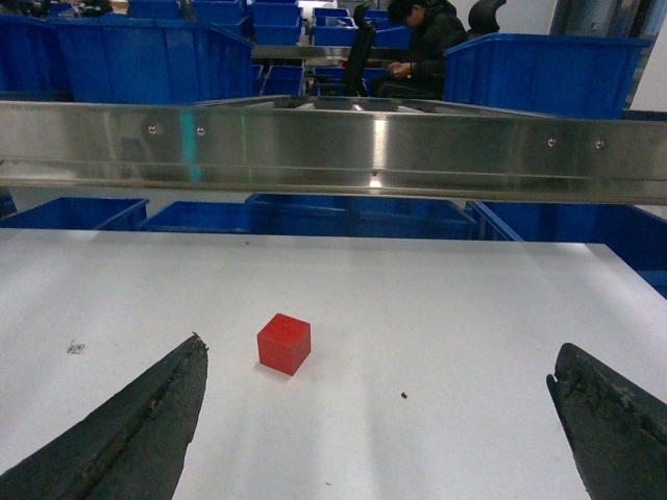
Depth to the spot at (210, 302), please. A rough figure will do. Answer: 46 centimeters
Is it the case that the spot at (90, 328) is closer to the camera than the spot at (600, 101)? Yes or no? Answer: yes
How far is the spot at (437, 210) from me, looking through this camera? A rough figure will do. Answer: 90 centimeters
